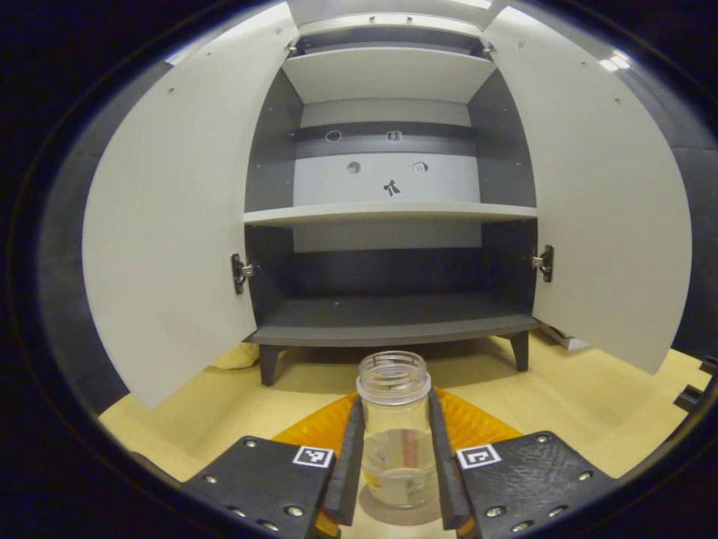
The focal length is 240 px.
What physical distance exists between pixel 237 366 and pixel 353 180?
1.984ft

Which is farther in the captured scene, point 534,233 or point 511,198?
point 511,198

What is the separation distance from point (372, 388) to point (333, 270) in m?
0.514

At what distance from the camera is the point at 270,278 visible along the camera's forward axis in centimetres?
45.6

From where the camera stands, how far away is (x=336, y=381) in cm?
40.8

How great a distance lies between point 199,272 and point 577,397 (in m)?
0.602

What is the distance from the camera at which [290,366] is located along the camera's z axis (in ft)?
1.538

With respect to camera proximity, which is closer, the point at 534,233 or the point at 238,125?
the point at 238,125

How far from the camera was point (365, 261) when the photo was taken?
0.607 meters

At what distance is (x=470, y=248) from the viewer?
0.583m

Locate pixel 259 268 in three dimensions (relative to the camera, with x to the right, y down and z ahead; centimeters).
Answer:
(-18.0, -0.3, 40.5)

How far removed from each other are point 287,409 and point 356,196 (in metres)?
0.580

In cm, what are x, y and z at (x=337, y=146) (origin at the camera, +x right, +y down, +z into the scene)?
(-7.3, -39.4, 59.6)

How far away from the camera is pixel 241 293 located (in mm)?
334

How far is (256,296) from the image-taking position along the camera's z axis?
0.387m

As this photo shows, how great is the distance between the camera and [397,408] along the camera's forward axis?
0.101 metres

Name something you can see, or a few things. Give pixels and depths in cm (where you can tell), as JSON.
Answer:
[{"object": "cabinet", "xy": [389, 217]}, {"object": "table", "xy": [575, 397], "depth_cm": 21.7}, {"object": "round coaster", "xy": [399, 513]}]

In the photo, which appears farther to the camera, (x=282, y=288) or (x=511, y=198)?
(x=282, y=288)
